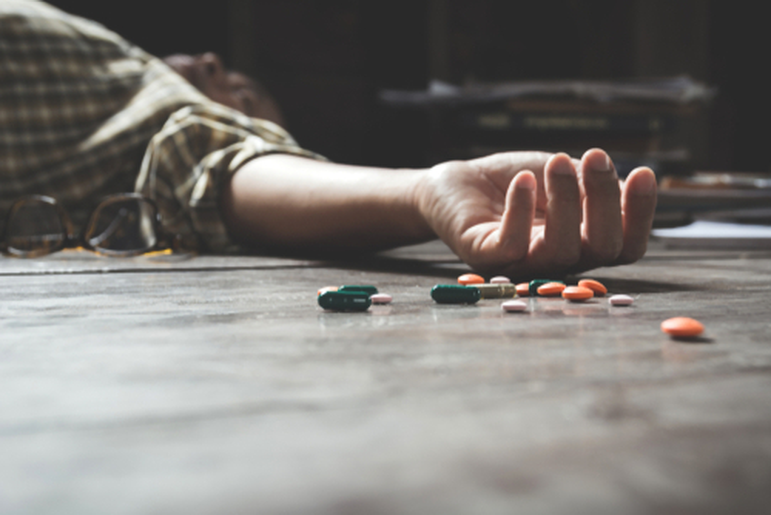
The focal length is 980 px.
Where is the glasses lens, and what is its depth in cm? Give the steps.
Pixel: (122, 227)
Endpoints: (85, 235), (154, 219)
Apparent size = sqrt((154 - 85)^2 + (235 - 219)^2) = 71 px
True size: about 4.7 cm
Depth = focal length * true size / apparent size = 980 * 4.7 / 71 = 64.9 cm
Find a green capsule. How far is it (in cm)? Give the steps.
Pixel: (344, 301)
Endpoints: (319, 299), (370, 302)
Apparent size = sqrt((370 - 319)^2 + (302 - 299)^2) = 51 px
True size: about 2.0 cm
Depth = focal length * true size / apparent size = 980 * 2.0 / 51 = 38.4 cm
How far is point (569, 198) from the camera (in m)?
0.450
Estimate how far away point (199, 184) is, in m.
0.676
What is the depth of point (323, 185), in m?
0.610
